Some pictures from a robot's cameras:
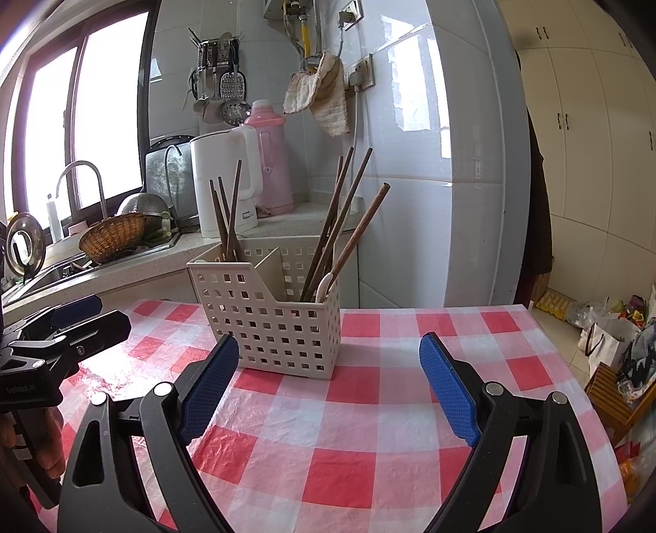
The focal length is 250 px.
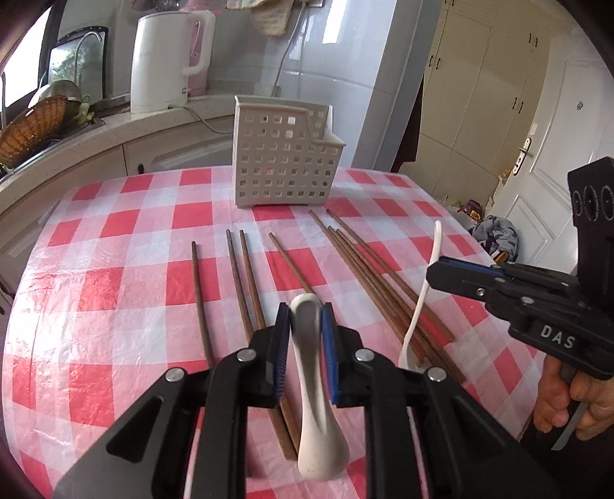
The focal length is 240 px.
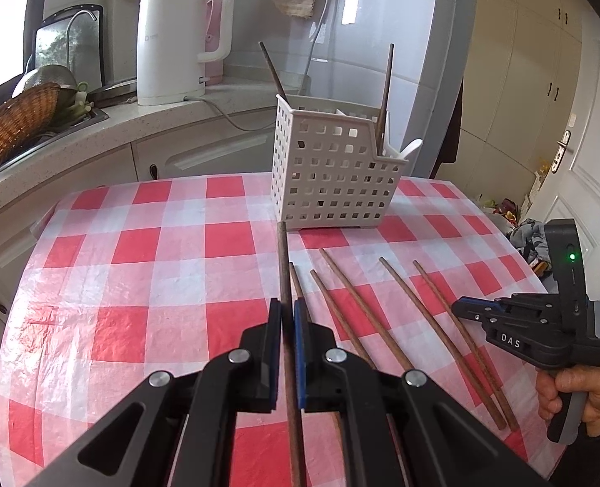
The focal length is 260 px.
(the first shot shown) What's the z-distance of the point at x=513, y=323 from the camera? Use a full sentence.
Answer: The point at x=513, y=323 lies at roughly 31.5 centimetres from the camera.
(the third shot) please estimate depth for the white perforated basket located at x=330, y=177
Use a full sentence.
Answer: The picture puts the white perforated basket located at x=330, y=177 at a depth of 26.9 centimetres.
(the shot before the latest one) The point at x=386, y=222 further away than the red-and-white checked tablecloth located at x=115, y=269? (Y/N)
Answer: Y
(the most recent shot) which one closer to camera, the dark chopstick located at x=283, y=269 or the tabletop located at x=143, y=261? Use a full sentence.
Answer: Of the dark chopstick located at x=283, y=269 and the tabletop located at x=143, y=261, the shallower in depth is the dark chopstick.
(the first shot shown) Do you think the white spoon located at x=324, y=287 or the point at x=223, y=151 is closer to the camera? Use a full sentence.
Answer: In the comparison between the white spoon located at x=324, y=287 and the point at x=223, y=151, the closer to the camera is the white spoon located at x=324, y=287.
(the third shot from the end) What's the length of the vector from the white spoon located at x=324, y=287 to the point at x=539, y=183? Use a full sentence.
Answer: The white spoon located at x=324, y=287 and the point at x=539, y=183 sit about 58.5 centimetres from each other.
